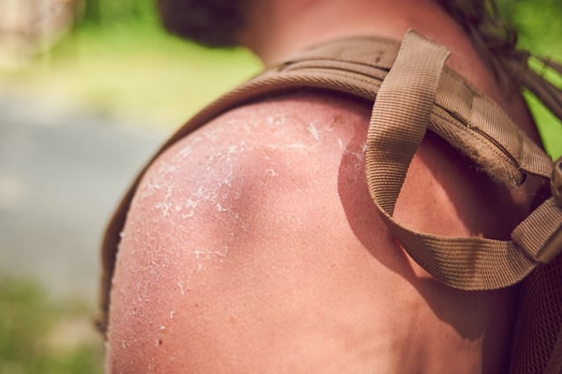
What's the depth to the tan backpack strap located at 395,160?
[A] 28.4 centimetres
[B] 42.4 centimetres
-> B
